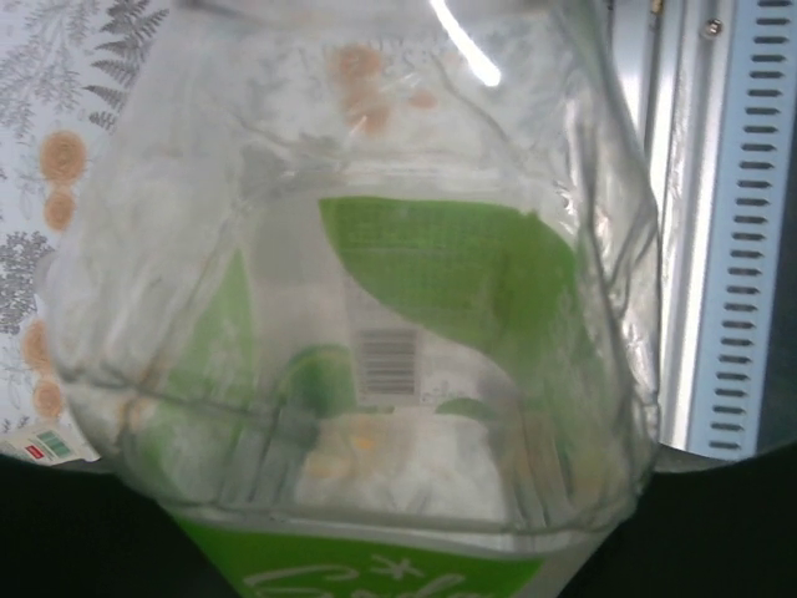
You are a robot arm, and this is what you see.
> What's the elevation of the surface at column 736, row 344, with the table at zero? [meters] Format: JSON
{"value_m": 0.000}
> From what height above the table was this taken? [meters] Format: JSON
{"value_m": 0.334}
